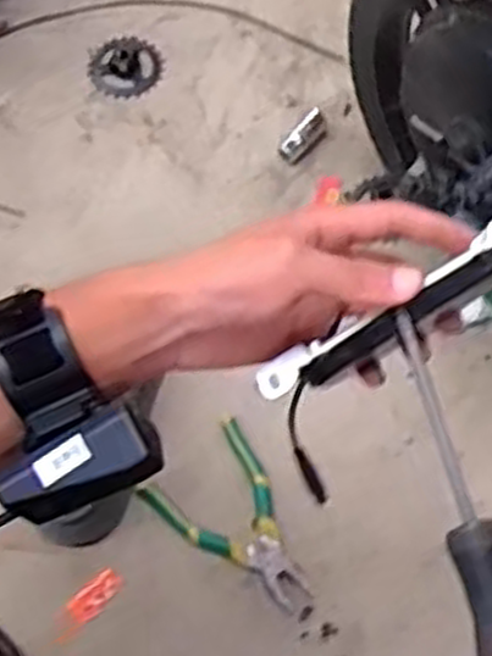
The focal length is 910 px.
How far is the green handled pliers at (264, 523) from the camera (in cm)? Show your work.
Edges: (226, 418), (301, 621)
True size across the line of sight ≈ 20.9 cm
Apparent size = √((301 − 226)² + (621 − 418)²) = 216 px
Depth = focal length × true size ÷ apparent size = 910 × 20.9 ÷ 216 = 88.1 cm
